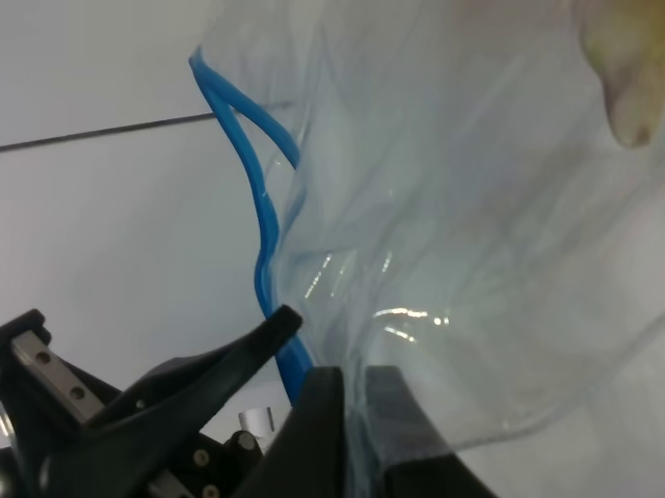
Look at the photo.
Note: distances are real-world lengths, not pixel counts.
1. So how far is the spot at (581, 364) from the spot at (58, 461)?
293 millimetres
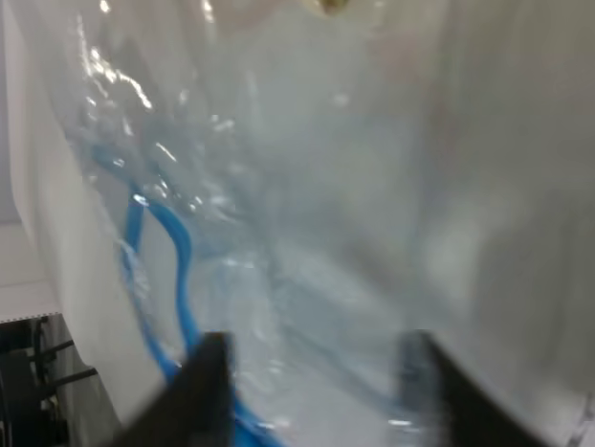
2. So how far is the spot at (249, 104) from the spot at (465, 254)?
110 millimetres
